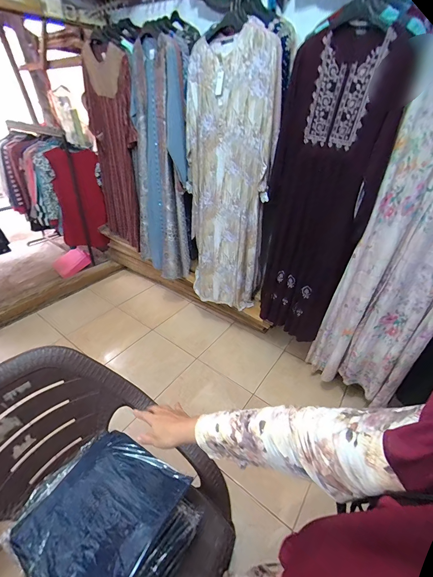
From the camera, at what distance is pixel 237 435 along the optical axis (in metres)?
0.408

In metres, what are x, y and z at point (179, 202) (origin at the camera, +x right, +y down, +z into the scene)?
(-0.212, -0.498, 1.524)

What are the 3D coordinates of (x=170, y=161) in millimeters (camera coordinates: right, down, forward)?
(-239, -655, 1357)

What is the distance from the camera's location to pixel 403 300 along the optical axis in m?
1.070

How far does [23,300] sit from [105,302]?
0.534m

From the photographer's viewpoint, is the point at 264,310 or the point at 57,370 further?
the point at 264,310

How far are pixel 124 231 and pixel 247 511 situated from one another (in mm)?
1813

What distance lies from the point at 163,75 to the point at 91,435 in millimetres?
1466

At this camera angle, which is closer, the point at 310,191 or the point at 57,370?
the point at 57,370

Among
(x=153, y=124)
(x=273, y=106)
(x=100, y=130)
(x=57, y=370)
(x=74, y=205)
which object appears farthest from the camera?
(x=74, y=205)

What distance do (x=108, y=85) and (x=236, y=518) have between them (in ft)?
7.107

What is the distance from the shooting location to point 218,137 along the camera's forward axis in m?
1.200

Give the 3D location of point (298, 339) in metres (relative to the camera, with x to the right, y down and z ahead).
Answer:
(0.469, 0.288, 1.498)

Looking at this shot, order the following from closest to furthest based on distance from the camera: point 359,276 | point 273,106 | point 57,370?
point 57,370 < point 273,106 < point 359,276

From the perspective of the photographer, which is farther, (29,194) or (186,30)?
(29,194)

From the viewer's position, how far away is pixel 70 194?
6.865ft

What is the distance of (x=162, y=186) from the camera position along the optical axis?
149.1cm

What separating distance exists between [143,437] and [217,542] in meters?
0.506

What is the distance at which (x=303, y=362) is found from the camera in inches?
64.62

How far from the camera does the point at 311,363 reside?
1.549 meters

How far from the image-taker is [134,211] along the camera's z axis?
1.811m

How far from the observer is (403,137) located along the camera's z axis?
0.880m

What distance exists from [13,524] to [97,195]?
2047mm
